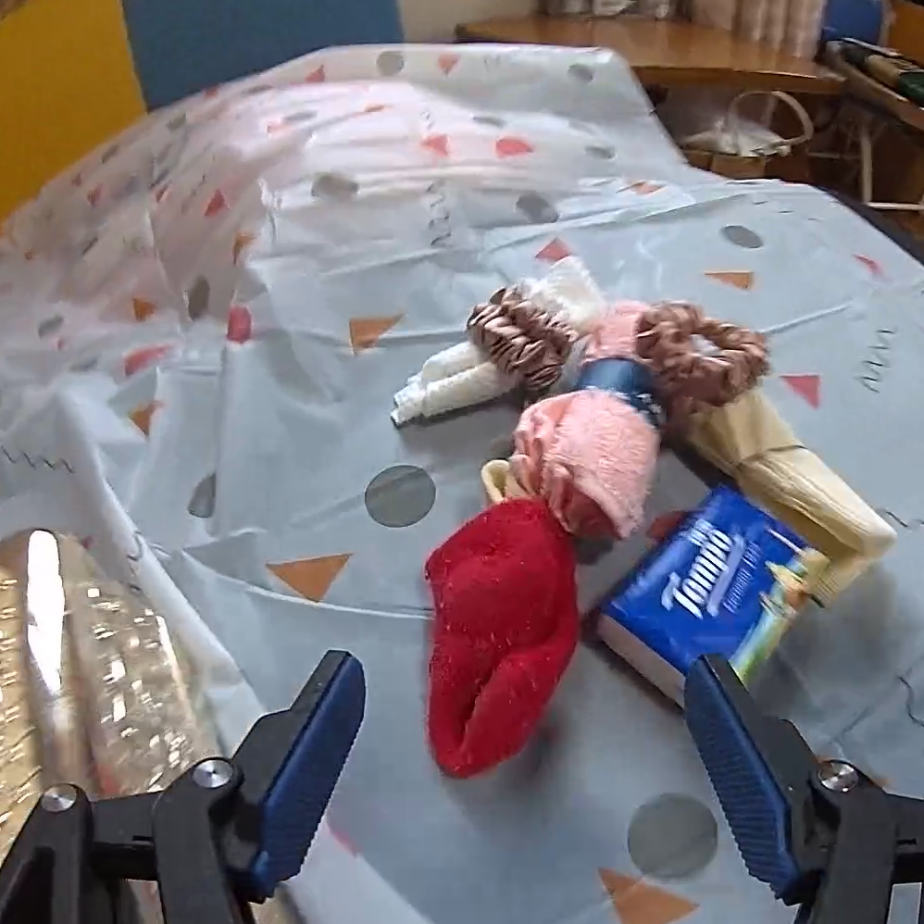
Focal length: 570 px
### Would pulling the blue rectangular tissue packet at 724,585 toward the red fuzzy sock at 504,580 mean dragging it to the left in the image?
Yes

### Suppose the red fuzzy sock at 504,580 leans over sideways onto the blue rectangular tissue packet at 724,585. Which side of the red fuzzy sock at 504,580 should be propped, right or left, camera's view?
Right

